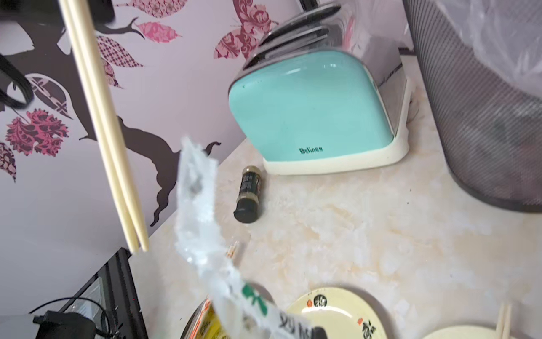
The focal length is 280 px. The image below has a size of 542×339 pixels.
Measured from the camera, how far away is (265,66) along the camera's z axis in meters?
0.407

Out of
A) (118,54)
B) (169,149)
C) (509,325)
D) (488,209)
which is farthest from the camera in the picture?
(169,149)

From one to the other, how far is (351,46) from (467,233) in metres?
0.255

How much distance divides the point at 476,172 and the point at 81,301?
77.8 cm

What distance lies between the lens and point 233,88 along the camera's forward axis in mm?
456

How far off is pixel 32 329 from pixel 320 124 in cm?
43.1

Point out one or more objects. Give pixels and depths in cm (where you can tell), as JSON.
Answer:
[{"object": "clear wrapper", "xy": [201, 214]}, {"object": "mint toaster", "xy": [309, 108], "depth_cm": 40.4}]

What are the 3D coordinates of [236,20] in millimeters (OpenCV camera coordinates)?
(-76, -323, 700)

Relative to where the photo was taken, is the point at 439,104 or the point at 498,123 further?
the point at 439,104

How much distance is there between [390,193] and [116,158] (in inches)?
14.63

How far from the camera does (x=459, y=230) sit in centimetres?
31.3

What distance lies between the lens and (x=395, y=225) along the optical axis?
36.5 centimetres

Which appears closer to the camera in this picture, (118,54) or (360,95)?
(360,95)

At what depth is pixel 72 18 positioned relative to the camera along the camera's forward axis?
104 mm

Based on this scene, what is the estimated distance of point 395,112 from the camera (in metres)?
0.401

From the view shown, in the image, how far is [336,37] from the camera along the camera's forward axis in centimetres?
35.8

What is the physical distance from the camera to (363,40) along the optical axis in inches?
14.19

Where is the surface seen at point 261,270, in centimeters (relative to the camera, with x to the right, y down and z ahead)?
(-1.3, 14.8, 44.6)
